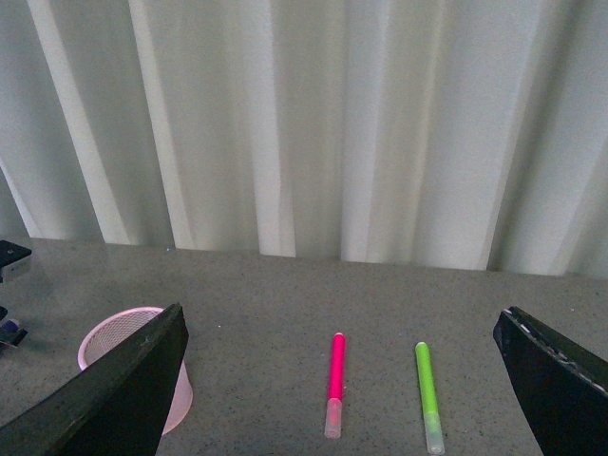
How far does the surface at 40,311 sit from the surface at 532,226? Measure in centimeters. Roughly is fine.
74 centimetres

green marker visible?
Yes

